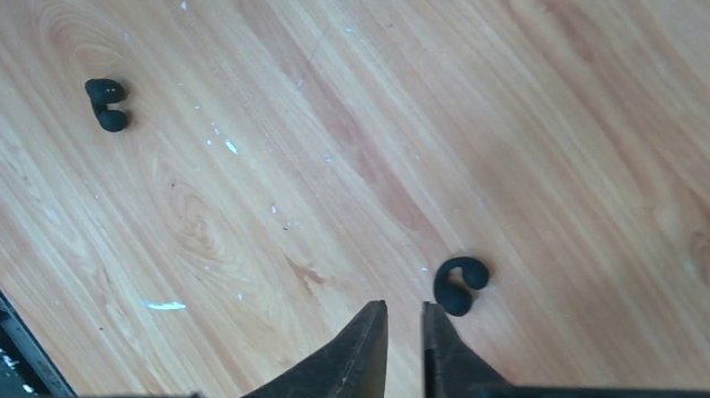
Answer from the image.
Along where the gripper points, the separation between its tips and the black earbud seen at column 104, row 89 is 13.8cm.
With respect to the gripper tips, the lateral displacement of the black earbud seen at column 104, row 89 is 15.5cm to the left.
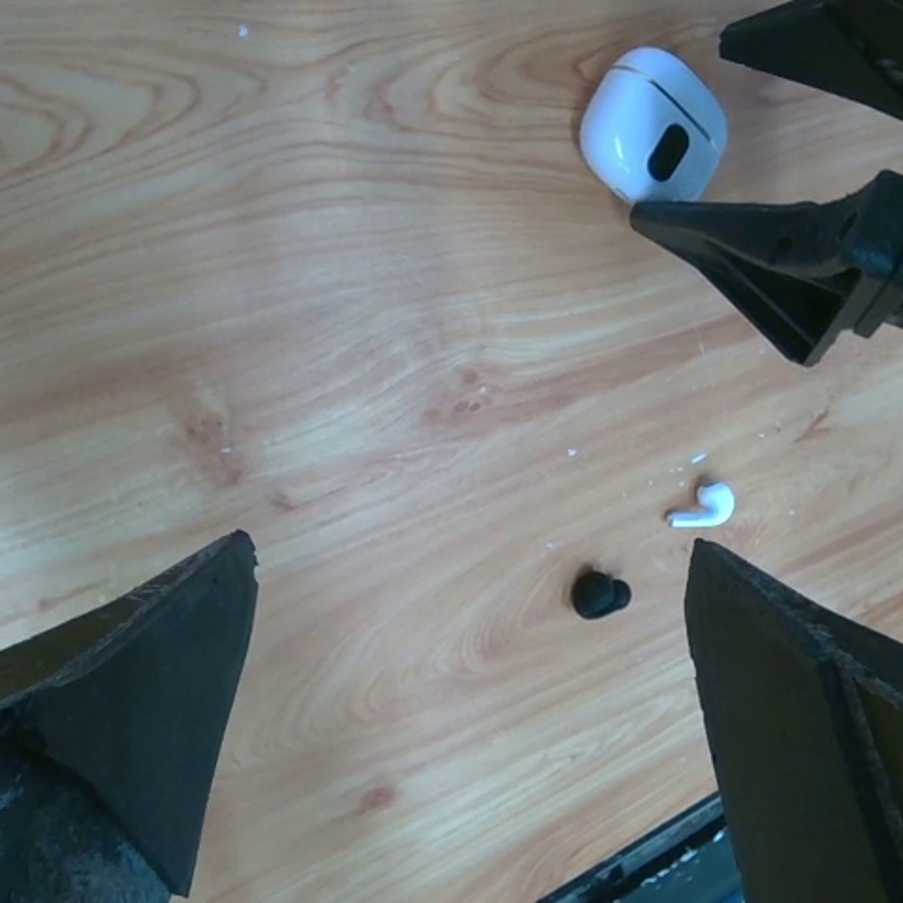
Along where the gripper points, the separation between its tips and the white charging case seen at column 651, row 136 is 17.0cm.
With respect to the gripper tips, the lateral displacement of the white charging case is 5.9cm to the right.
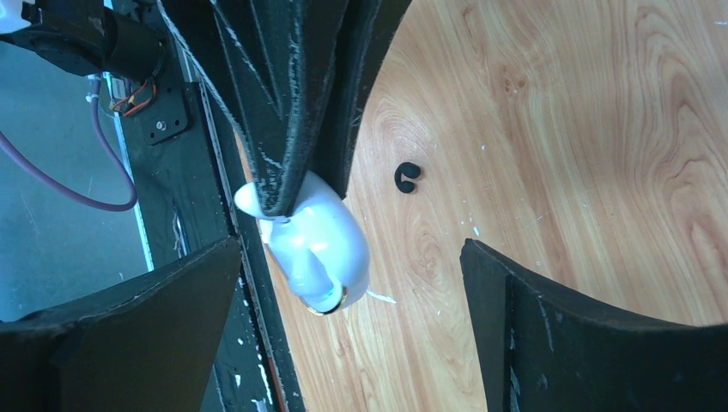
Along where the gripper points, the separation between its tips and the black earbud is 14.5cm.
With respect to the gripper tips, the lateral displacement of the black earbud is 4.7cm to the right.
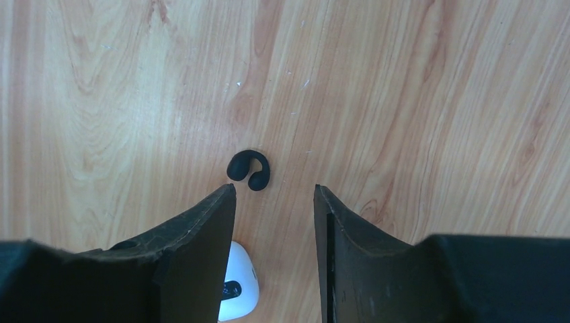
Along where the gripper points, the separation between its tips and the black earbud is 3.0cm.
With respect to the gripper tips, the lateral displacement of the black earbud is 2.1cm to the left.
